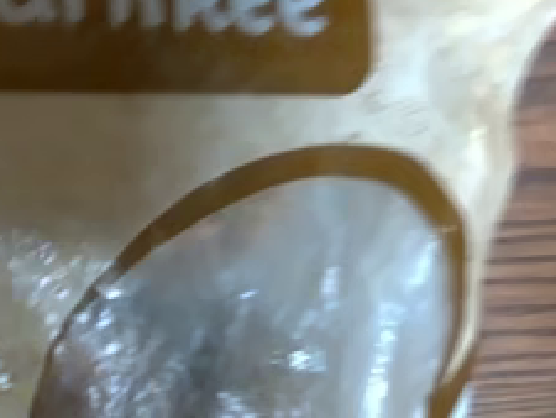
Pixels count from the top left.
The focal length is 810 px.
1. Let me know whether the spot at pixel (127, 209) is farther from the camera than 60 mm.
yes
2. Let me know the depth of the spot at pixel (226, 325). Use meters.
roughly 0.13 m
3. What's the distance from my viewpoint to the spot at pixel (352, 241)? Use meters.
roughly 0.13 m
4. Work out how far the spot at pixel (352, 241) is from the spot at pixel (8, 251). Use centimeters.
roughly 5 cm
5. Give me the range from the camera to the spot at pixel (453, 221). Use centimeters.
roughly 14 cm
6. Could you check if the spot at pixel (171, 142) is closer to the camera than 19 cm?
yes
